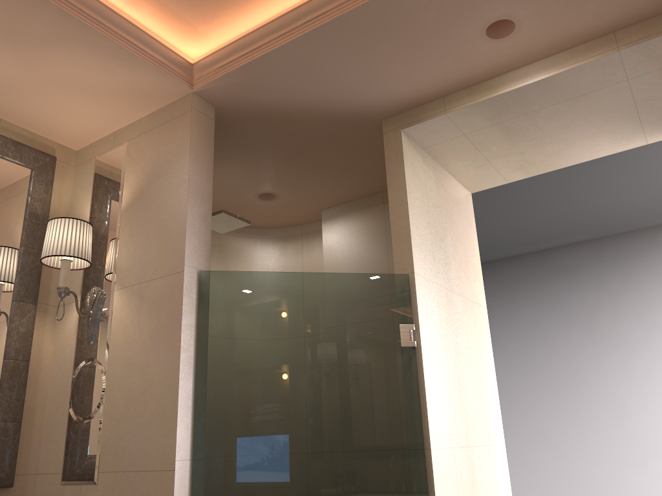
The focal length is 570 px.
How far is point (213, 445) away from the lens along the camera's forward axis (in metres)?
4.89

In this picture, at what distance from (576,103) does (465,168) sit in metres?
0.61

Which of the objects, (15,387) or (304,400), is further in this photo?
(304,400)

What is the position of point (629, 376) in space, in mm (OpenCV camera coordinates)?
(2142, 919, 4108)

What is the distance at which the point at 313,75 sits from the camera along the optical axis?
84.3 inches

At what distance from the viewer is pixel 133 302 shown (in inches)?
81.8

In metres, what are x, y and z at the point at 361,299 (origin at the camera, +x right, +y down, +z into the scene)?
(0.31, 0.53, 5.82)

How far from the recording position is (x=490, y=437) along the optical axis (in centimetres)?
246

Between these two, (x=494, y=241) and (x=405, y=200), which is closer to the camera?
(x=405, y=200)

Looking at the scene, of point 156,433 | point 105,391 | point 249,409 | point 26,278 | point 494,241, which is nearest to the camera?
point 156,433

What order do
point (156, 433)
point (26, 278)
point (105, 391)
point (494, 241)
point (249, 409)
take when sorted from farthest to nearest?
1. point (249, 409)
2. point (494, 241)
3. point (26, 278)
4. point (105, 391)
5. point (156, 433)

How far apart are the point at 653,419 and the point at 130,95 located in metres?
3.90

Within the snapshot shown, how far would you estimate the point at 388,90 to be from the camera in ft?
7.37

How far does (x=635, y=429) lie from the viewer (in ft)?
13.1

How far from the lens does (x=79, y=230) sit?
6.97 ft

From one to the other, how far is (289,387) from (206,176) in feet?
11.9

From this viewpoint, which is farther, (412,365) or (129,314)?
(412,365)

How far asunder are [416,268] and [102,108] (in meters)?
1.39

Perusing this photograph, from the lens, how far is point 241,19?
6.76ft

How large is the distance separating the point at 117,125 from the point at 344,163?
105 centimetres

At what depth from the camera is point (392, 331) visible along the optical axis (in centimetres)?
570

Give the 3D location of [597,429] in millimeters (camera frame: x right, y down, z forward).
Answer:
(1922, 1310, 4142)

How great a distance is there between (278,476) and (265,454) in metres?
0.22
